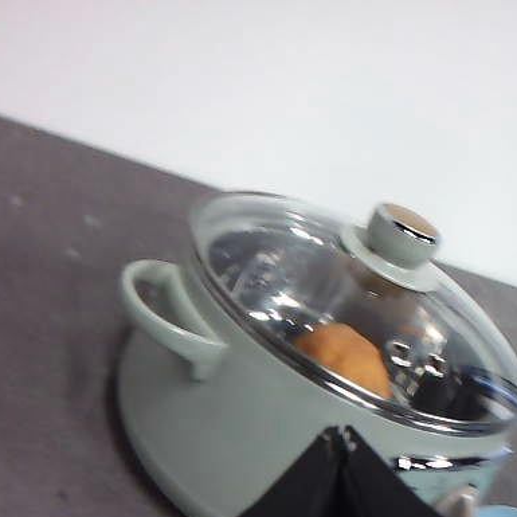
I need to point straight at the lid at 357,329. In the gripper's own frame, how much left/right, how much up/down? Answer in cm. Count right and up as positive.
[+1.3, -7.5]
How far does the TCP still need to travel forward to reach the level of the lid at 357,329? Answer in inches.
10.4
